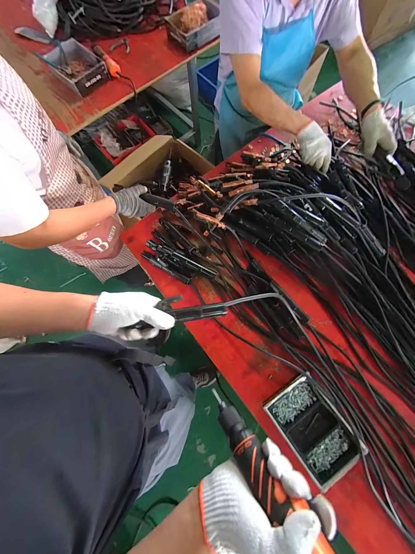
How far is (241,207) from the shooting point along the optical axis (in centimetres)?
68.8

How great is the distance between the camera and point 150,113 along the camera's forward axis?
1.91 metres

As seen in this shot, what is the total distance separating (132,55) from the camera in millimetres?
1080

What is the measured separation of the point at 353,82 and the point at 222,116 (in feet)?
1.72

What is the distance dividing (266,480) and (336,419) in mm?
421

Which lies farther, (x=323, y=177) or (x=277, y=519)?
(x=323, y=177)

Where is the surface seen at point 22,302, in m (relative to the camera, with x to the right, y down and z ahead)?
(-0.288, 0.040, 0.329)

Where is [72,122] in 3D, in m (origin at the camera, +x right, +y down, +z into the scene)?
(-0.616, -0.704, 0.963)

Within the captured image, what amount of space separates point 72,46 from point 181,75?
104.5 cm

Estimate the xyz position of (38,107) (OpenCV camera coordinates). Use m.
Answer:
(-0.372, -0.372, 0.466)

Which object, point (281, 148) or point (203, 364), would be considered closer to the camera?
point (281, 148)

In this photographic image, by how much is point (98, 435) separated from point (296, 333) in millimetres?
534

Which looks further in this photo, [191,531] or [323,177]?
[323,177]

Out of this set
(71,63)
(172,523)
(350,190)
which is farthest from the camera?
(71,63)

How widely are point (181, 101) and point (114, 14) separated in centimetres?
92.6

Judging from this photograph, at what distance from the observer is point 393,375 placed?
0.61 meters

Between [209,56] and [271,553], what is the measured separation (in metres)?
2.96

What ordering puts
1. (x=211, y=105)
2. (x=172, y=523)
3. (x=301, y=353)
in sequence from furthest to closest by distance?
(x=211, y=105) → (x=301, y=353) → (x=172, y=523)

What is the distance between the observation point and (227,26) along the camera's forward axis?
3.323 feet

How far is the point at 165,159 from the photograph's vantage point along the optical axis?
108.3 centimetres

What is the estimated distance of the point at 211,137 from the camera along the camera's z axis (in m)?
1.78

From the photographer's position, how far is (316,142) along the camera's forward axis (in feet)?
2.27

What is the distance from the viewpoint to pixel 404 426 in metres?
0.57
